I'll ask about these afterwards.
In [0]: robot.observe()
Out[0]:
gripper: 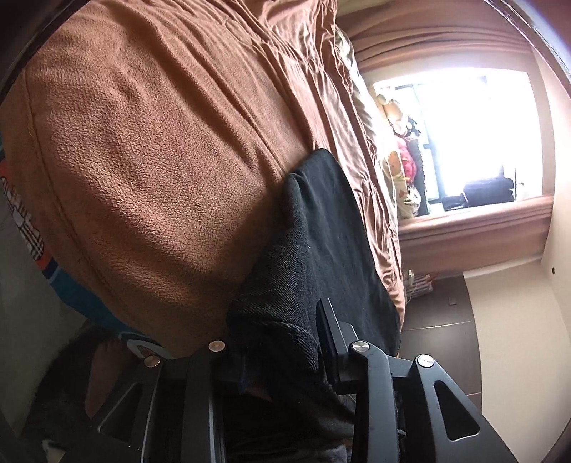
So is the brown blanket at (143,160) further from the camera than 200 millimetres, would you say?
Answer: no
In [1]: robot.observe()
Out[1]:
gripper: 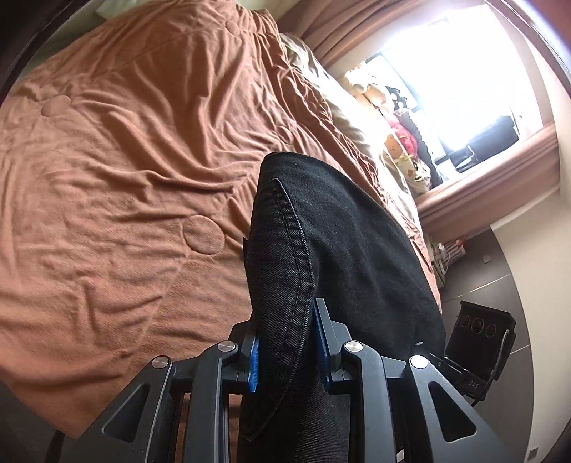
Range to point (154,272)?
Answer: Estimated at 195 millimetres.
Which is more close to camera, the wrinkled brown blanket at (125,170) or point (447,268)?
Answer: It's the wrinkled brown blanket at (125,170).
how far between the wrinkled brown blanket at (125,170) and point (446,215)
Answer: ~2150 millimetres
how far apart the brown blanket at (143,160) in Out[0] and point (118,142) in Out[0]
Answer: Looks like 17 millimetres.
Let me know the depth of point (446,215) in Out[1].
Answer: Roughly 1577 millimetres.
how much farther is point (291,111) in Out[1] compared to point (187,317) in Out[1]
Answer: It's 353 millimetres deeper.
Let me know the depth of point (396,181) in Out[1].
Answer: Somewhere near 1275 millimetres.
